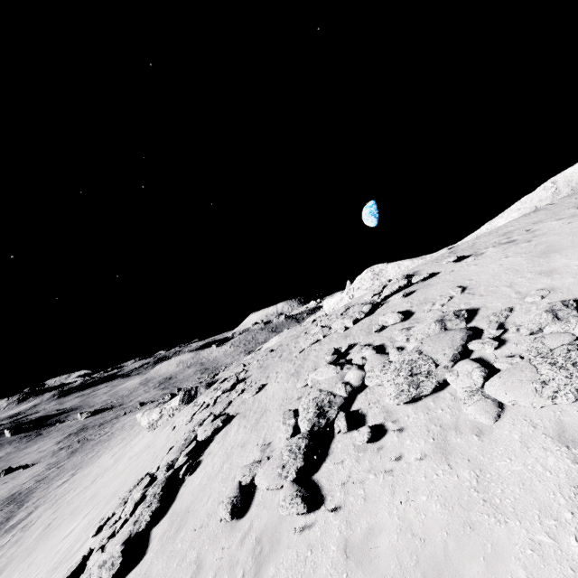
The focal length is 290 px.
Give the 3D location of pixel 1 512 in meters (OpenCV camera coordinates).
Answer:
(-31.55, 24.52, 31.70)

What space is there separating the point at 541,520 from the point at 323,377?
22.5 ft

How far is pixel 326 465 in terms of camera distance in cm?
767

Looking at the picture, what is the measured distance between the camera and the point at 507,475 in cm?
490

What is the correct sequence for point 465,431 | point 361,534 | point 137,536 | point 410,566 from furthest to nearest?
point 137,536
point 465,431
point 361,534
point 410,566

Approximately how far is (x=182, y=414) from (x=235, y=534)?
2147 centimetres

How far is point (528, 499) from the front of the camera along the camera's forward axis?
447cm

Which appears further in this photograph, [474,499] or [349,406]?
[349,406]

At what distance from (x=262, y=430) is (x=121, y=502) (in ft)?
30.2

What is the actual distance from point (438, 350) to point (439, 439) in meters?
2.45

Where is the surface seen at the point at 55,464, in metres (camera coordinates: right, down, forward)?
(-35.49, 26.71, 43.94)

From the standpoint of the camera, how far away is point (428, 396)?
24.1 ft

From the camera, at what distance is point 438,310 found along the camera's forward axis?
1045 cm

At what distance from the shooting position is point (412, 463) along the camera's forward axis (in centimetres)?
611

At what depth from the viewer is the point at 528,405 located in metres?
5.57

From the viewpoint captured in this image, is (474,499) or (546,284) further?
(546,284)

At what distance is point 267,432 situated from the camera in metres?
10.7

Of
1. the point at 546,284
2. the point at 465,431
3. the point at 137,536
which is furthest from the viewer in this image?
the point at 137,536

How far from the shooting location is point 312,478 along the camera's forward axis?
7.58 metres

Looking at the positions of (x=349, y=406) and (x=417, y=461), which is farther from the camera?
(x=349, y=406)

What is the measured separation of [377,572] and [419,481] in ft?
5.46

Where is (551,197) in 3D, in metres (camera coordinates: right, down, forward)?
(15.02, -5.25, 16.55)

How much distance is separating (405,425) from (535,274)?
6.16 metres
